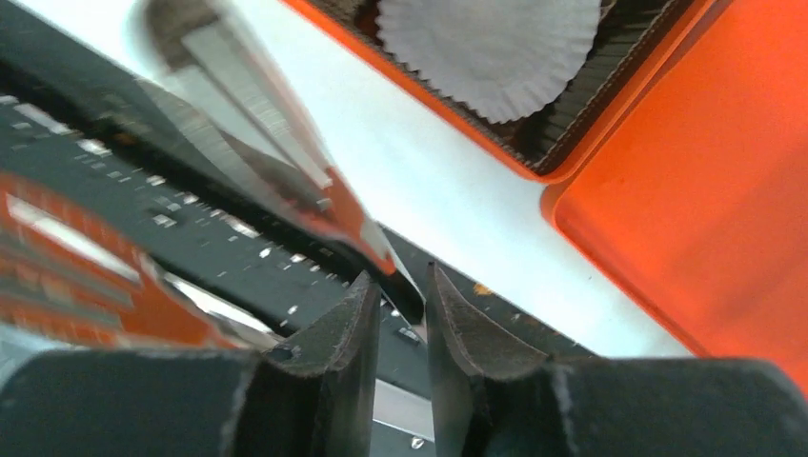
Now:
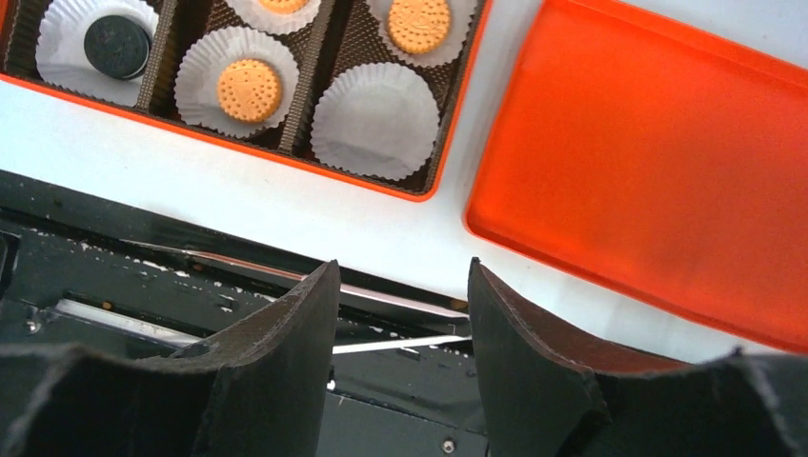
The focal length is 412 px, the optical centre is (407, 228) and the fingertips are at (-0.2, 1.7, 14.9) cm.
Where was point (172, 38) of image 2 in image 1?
out of view
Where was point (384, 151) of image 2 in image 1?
[481, 62]
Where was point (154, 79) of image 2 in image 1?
out of view
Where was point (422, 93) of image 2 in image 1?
out of view
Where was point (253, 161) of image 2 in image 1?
out of view
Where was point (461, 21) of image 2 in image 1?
out of view
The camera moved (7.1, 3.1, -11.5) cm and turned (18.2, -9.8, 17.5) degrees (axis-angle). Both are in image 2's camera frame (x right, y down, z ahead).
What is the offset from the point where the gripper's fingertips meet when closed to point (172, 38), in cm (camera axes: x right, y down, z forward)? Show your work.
In image 1: out of view, so can't triangulate
Depth by eye ≈ 28.6 cm
Right of the camera ≈ -16.5 cm
Down from the camera ≈ -13.4 cm
Offset = (right, down, depth) − fingertips = (-16.5, -13.4, 28.6) − (-0.2, 1.7, 14.9) = (-16.3, -15.1, 13.7) cm
If I closed now, would that point be between the fingertips? no
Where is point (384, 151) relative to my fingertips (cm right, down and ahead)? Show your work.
In image 1: (481, 62)
Lens distortion: small
Without the rotation = (481, 62) rotated by (-18.2, 9.8, -17.5) degrees = (514, 172)
Shift in x = 514 − 384 = 130 px
Pixels from centre = 514 − 407 = 107 px
Depth = (focal length × move right − pixels from centre × move ahead) / shift = (412 × 7.1 − 107 × (-11.5)) / 130 = (2925.2 − (-1230.5)) / 130 = 4155.7 / 130 = 32.0 cm
Right of the camera = (x − centre x) × depth / focal length = (384 − 407) × 32.0 / 412 = -1.8 cm
Down from the camera = (y − centre y) × depth / focal length = (151 − 228) × 32.0 / 412 = -6.0 cm
Offset = (right, down, depth) − fingertips = (-1.8, -6.0, 32.0) − (-0.2, 1.7, 14.9) = (-1.6, -7.7, 17.1) cm
If I closed now, would that point be between the fingertips? no
